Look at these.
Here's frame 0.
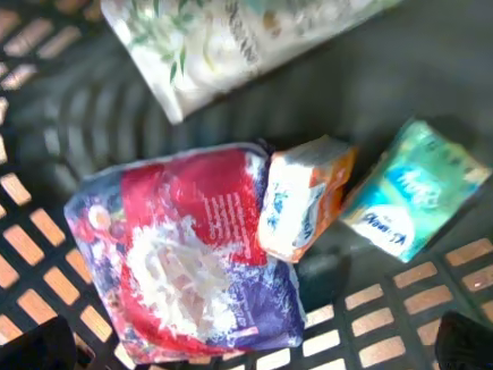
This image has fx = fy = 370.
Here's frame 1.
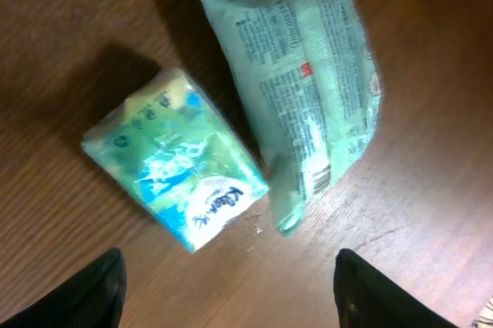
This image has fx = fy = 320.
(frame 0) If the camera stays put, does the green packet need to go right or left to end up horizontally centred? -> Left
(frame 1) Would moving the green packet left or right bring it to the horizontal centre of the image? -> Right
